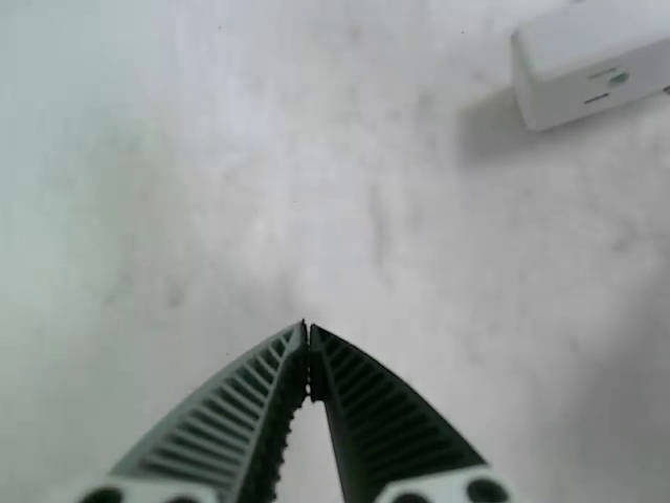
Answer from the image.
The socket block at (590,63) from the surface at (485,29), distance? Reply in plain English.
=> Straight-line distance, the socket block at (590,63) to the surface at (485,29): 0.045 meters.
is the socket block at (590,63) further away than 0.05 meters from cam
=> yes
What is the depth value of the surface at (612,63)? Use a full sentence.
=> The surface at (612,63) lies at roughly 0.123 meters from the camera.
